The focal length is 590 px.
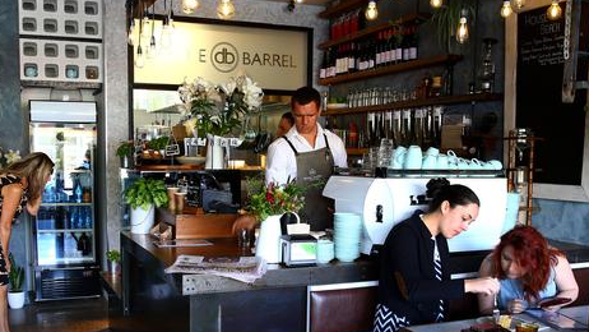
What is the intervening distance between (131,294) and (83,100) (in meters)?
3.73

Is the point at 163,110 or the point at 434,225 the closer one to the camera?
the point at 434,225

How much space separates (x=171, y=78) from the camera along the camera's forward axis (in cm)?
707

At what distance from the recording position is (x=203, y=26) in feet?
23.7

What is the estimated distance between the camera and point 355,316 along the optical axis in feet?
10.7

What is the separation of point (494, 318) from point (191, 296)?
145 centimetres

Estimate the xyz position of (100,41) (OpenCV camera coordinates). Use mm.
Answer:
(-2267, -1450, 6745)

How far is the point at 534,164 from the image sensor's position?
4975mm

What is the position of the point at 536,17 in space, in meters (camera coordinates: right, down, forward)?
(1.95, -1.20, 4.96)

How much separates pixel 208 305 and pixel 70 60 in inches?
183

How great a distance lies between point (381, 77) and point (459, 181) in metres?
3.54

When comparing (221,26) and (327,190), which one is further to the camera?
(221,26)

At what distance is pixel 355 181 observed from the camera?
3.34 meters

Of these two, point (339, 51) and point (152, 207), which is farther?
point (339, 51)

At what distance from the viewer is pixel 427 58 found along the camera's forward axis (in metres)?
5.82

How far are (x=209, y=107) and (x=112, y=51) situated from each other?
2.73m

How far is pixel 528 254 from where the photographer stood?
10.1 ft

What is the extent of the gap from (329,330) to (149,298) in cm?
135

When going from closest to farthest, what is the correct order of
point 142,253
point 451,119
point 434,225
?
point 434,225 → point 142,253 → point 451,119

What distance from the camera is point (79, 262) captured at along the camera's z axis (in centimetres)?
692

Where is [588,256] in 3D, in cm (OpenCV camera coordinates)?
(190, 59, 394)

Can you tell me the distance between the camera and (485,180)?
3462mm

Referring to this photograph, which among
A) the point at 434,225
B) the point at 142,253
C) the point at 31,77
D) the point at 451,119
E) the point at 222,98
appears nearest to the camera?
the point at 434,225
